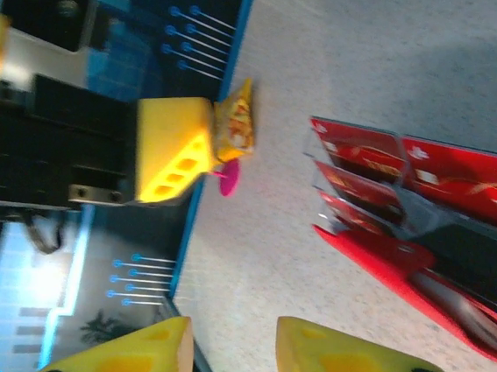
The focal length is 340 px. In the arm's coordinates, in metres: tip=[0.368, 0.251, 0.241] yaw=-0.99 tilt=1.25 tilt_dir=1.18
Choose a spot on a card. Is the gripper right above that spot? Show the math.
Card: at (462, 178)
Going straight down, the gripper lands at: (486, 344)
Offset right in the picture ≈ 0.013 m, ignoring height (the point only appears left of the landing spot because of the viewpoint)
Offset up in the picture ≈ 0.078 m
Picture right, in the arm's axes = (cos(yaw), sin(yaw)) = (cos(-0.99), sin(-0.99)) = (0.549, -0.836)
Picture up, in the arm's axes = (-sin(yaw), cos(yaw)) = (0.836, 0.549)
Move = offset right × picture right + offset up × picture up = 0.013 × (0.549, -0.836) + 0.078 × (0.836, 0.549) = (0.072, 0.032) m
New position = tip + move = (0.368, 0.251) + (0.072, 0.032) = (0.440, 0.283) m
Distance to move = √(0.072² + 0.032²) = 0.079 m
Lined up (within 0.02 m)? 0.079 ≥ 0.02, so no
